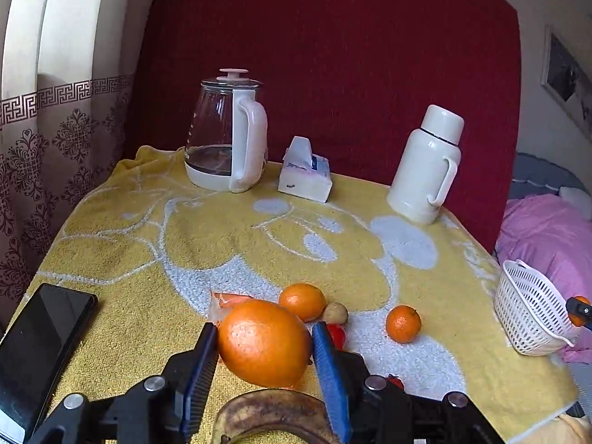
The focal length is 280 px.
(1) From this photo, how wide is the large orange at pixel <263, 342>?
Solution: 0.039 meters
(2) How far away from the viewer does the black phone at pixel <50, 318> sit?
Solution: 0.198 meters
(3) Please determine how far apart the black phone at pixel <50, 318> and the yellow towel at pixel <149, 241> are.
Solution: 0.154 meters
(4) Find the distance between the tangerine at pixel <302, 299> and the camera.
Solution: 0.258 meters
